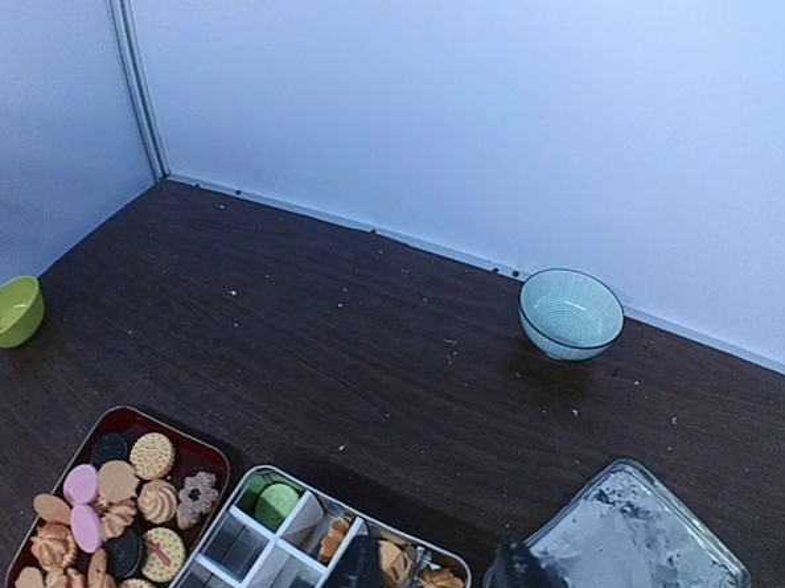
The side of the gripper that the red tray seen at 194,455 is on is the left.
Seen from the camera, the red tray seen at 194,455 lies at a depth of 35.9 centimeters.
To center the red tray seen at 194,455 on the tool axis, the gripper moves 21.7 centimeters to the left and 17.6 centimeters down.
